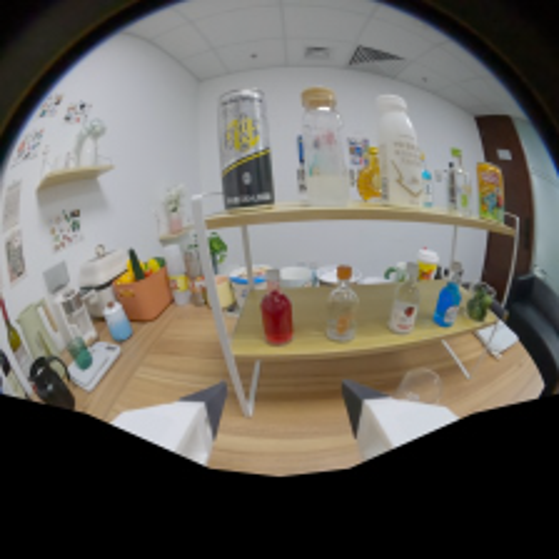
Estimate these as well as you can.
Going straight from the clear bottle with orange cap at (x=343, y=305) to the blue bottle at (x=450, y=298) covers 173 millimeters.
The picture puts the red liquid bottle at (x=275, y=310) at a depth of 255 millimeters.
